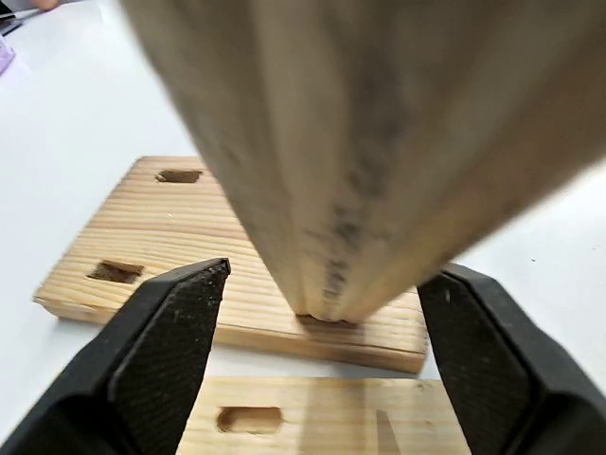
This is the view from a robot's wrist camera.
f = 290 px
how far is it the surface at <407, 366> to the surface at <277, 398>
Report lengths in centimetres. Digits only.
6
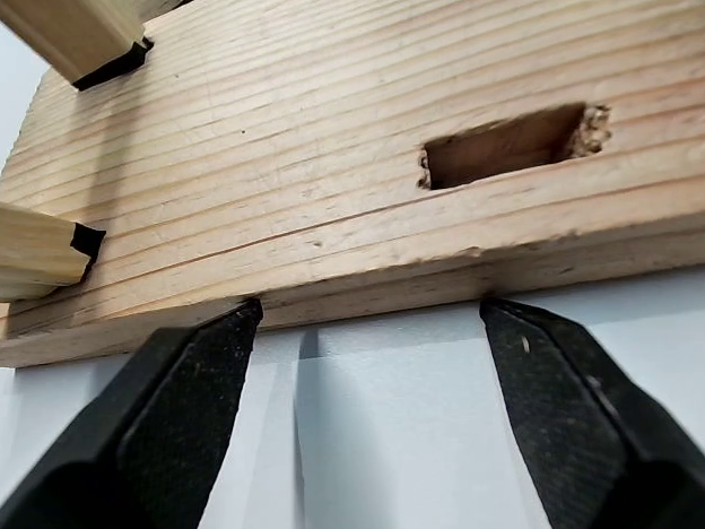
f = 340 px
how far is it the surface at <381, 207> to the surface at <237, 401>
Report lengths in centimetres. Digits only.
6
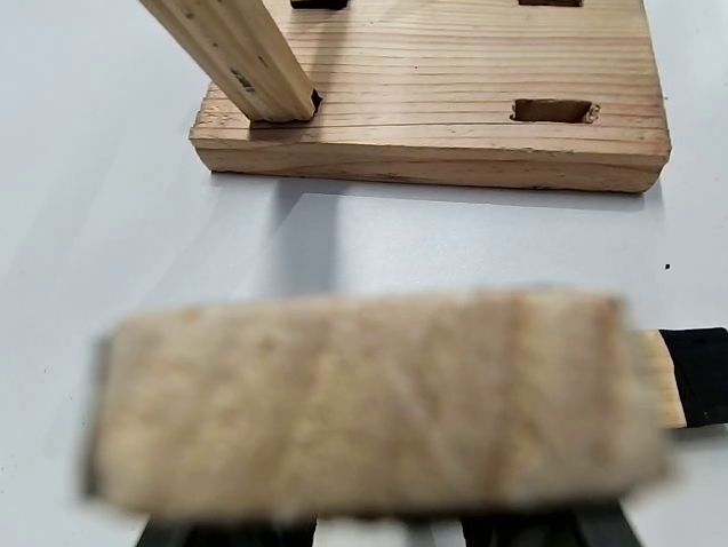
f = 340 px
how far is it the surface at <401, 436> to the surface at <615, 190>
Report lengths in centimetres. Digits only.
18
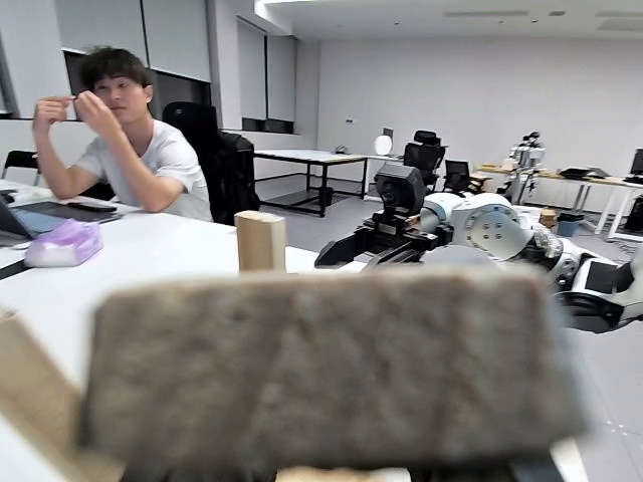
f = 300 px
how far is it the surface at <16, 422> to the surface at <467, 202>
Report lengths in centimetres. Digits only.
38
